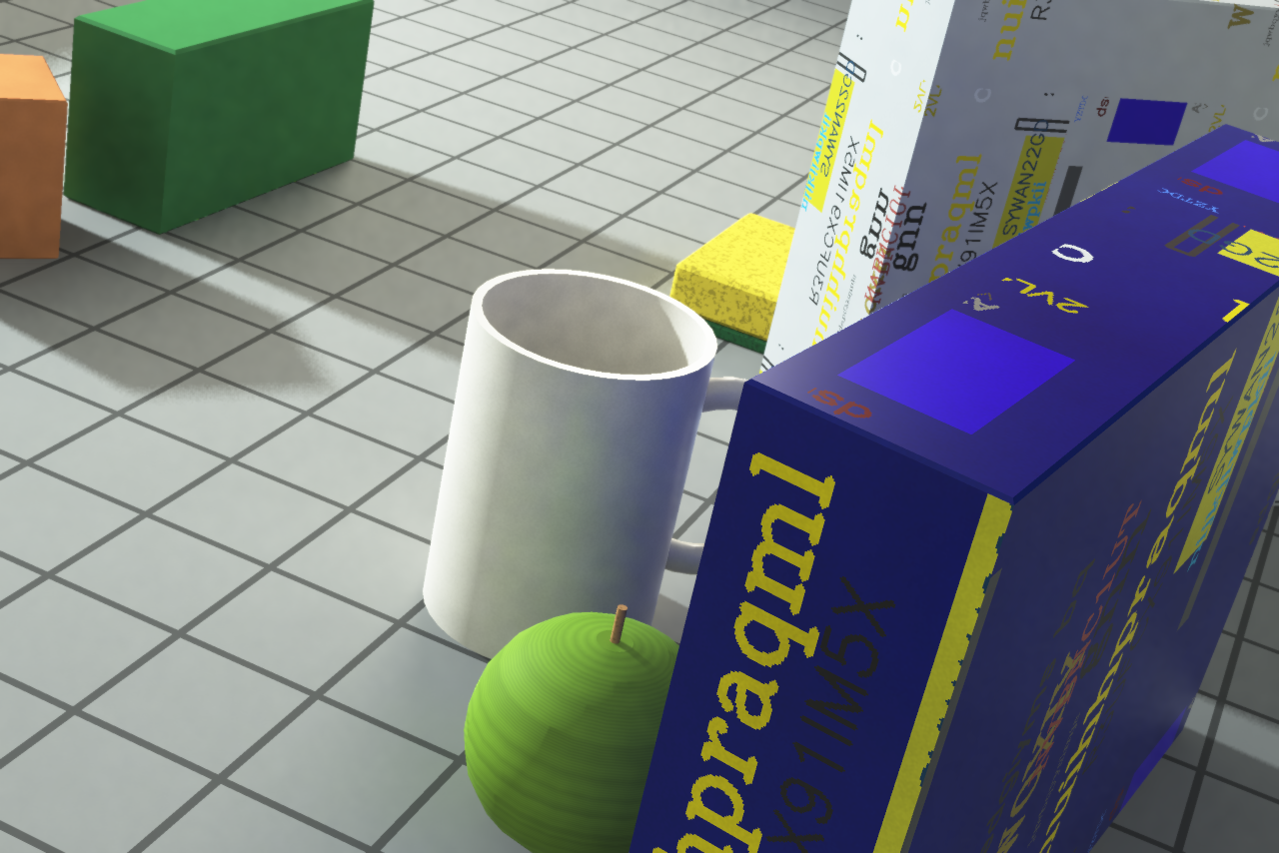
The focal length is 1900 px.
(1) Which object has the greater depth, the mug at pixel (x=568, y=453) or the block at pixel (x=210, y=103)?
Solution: The block
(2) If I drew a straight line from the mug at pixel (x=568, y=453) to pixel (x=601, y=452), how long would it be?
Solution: 9 millimeters
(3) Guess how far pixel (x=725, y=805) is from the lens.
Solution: 355 millimeters
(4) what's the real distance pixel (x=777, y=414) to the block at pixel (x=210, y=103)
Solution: 525 millimeters
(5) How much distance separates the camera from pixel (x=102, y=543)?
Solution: 581 millimeters
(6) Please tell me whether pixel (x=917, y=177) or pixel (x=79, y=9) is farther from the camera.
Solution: Pixel (x=79, y=9)
